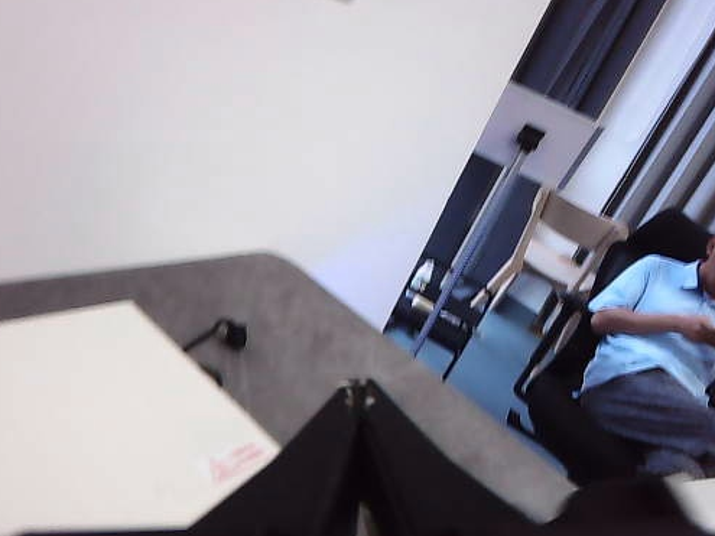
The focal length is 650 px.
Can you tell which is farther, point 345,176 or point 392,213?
point 392,213

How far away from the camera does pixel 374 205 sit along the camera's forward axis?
55.34 inches

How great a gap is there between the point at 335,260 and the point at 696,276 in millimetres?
1180

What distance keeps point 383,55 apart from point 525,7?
42.7cm

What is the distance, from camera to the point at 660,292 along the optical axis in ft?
6.475

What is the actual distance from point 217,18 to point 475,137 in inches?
33.86

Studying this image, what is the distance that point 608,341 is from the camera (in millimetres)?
1933

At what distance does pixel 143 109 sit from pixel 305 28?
273mm

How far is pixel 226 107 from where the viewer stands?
0.925 m

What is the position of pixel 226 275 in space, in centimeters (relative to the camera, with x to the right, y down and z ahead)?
(-21.3, 1.2, 106.4)

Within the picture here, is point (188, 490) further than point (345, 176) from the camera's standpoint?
No

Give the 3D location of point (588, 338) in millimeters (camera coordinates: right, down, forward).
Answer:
(696, 214, 1978)

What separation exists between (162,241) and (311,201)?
0.322m

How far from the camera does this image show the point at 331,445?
0.101 metres

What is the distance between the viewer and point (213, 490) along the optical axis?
40.9 centimetres

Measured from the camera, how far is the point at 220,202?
1.039 meters

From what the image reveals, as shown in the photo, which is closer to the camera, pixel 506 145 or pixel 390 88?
pixel 390 88

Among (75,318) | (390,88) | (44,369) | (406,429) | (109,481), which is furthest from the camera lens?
(390,88)

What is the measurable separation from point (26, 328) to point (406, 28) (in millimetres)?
857

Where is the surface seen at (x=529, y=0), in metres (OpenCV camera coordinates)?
(0.354, -0.551, 1.357)

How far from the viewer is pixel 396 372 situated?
1027mm

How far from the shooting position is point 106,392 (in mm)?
446

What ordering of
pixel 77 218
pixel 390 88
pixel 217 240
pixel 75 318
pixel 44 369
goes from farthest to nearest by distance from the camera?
pixel 390 88
pixel 217 240
pixel 77 218
pixel 75 318
pixel 44 369
